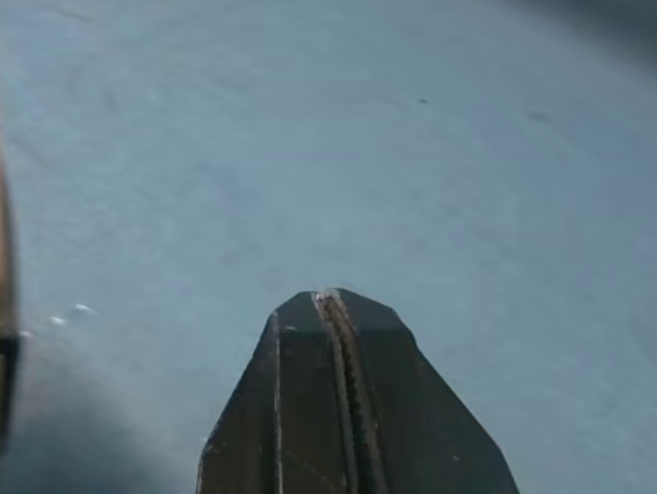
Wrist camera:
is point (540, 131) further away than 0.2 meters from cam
yes
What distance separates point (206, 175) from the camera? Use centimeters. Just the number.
25.2
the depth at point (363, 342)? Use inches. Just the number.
3.1
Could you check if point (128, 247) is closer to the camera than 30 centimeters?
yes
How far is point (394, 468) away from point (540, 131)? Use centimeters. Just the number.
28.2
